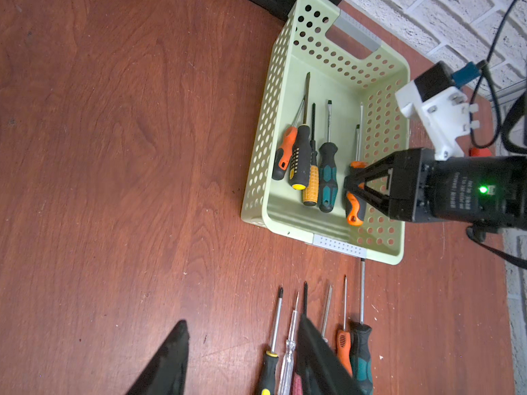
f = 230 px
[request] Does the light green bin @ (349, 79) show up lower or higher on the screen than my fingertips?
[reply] higher
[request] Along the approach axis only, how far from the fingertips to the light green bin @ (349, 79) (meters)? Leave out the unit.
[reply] 0.385
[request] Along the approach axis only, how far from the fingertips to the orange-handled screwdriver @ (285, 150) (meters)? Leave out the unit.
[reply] 0.251
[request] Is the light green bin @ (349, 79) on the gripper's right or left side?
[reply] right
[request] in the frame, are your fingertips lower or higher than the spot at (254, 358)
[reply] higher
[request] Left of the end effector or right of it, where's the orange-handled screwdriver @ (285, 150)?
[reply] right
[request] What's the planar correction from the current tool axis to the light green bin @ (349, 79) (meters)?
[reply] 0.183 to the right, 0.074 up
